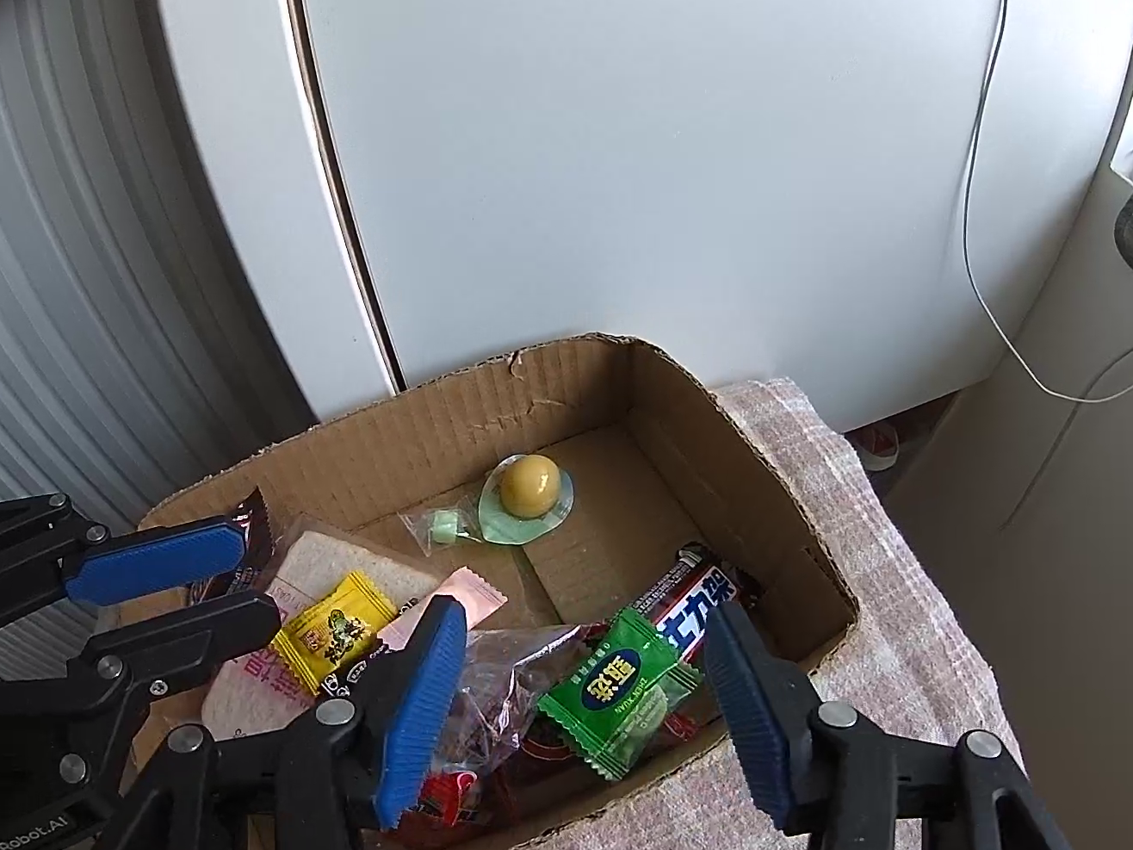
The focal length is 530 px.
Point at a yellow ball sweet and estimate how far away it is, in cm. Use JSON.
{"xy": [532, 485], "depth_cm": 23.1}
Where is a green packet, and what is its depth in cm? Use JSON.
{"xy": [618, 698], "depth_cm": 15.6}
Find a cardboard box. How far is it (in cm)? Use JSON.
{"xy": [661, 469], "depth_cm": 25.8}
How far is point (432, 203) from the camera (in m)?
0.170
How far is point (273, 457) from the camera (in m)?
0.196
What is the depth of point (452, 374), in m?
0.218
